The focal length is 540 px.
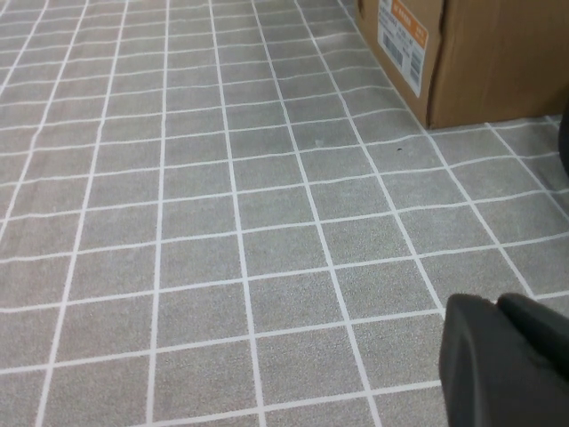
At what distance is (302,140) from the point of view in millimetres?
401

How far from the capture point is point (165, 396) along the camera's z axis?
0.25 meters

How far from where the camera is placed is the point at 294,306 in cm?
28.3

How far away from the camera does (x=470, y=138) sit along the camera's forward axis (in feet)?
1.28

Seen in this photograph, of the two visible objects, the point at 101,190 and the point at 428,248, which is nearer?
the point at 428,248

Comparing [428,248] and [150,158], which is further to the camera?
[150,158]

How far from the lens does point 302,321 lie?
0.28 meters

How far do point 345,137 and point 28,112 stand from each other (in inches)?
10.38

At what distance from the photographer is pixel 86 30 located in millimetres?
581

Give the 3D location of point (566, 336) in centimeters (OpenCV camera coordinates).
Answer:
(4.7, 1.8, 8.9)

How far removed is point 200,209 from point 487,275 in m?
0.18

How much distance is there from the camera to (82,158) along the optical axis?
39.5cm

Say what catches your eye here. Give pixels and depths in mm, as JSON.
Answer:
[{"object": "white label", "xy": [402, 40], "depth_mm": 427}]

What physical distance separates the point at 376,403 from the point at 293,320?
0.06 m

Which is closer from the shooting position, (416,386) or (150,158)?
(416,386)

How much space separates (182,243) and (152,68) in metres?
0.25

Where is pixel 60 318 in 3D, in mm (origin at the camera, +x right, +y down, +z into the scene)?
(-116, 48, 285)

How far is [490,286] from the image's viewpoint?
0.29 metres
